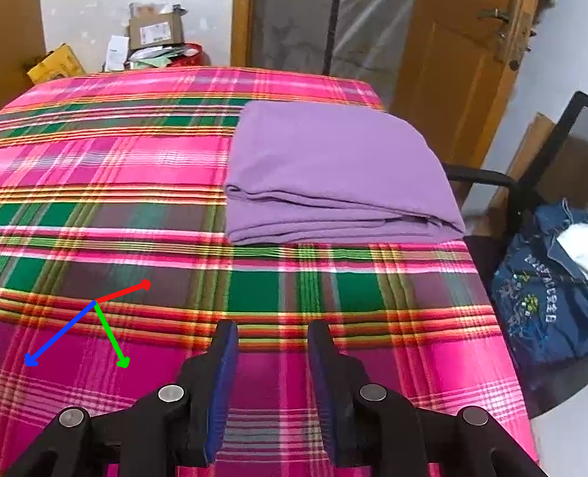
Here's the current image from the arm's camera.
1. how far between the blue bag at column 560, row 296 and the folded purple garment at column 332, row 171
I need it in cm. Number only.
50.1
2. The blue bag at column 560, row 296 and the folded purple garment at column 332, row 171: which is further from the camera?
blue bag
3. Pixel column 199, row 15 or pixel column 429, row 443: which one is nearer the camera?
pixel column 429, row 443
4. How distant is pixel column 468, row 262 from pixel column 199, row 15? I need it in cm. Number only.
139.1
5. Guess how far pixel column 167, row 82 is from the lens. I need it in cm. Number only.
53.4
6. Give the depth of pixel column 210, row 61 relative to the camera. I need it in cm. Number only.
129.1
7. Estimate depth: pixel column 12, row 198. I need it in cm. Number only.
28.0
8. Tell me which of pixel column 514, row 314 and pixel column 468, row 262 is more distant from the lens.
pixel column 514, row 314
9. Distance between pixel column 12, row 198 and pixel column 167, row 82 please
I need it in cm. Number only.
36.0
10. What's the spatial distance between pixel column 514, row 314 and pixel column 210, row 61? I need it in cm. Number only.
142.7
